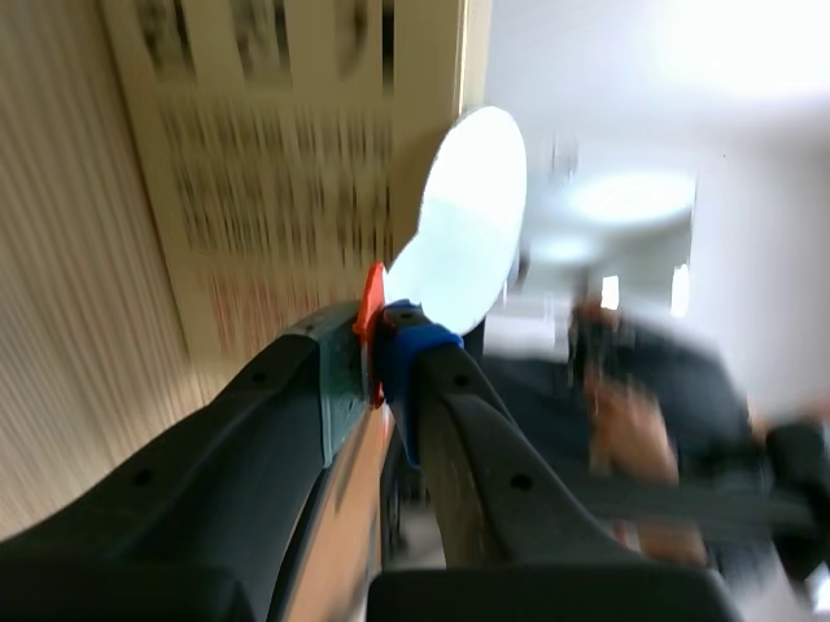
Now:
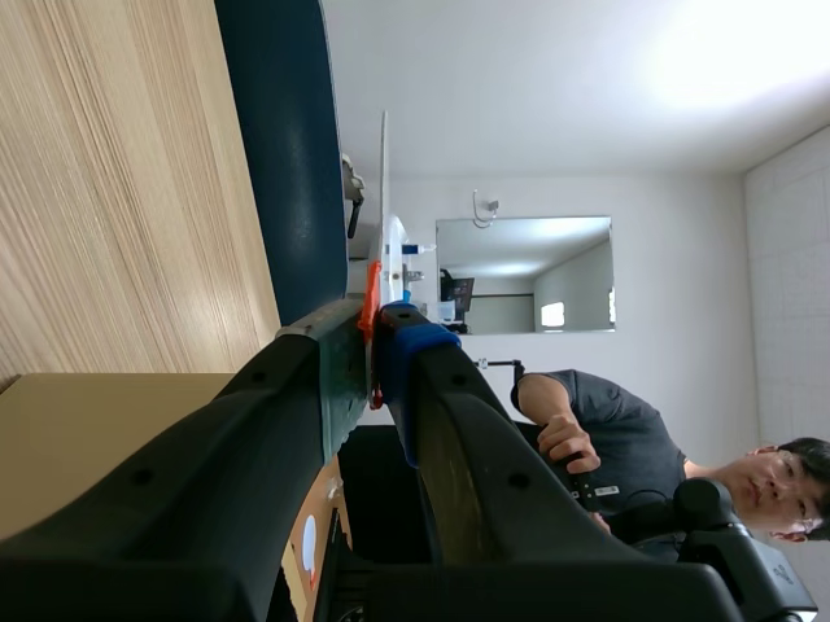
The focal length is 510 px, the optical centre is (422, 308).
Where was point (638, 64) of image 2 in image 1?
[768, 3]
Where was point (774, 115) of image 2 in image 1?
out of view
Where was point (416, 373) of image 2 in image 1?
on the gripper
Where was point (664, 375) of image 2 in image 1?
[729, 362]
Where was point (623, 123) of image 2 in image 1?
[731, 81]
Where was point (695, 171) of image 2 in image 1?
[798, 151]
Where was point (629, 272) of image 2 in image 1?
[707, 250]
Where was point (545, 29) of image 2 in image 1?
out of view
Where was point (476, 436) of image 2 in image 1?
on the gripper
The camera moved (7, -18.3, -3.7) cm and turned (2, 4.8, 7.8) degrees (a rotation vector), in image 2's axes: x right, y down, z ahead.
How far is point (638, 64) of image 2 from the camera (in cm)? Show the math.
Same point in image 1: (768, 3)
Lens distortion: small
Corrected for the turn = (768, 3) rotated by (-2, -4.8, -7.8) degrees = (663, 2)
Parallax in y = 2 − 64 = -62 px
Pixels from centre = 2 − 308 = -306 px
Depth = (focal length × move down − pixels from centre × move ahead) / parallax = (510 × (-18.3) − (-306) × (-3.7)) / (-62) = (-9333 − 1132.2) / (-62) = -10465.2 / (-62) = 168.8 cm
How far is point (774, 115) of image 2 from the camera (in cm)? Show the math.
Same point in image 1: out of view, so can't triangulate
Estimated depth ≈ 202.0 cm
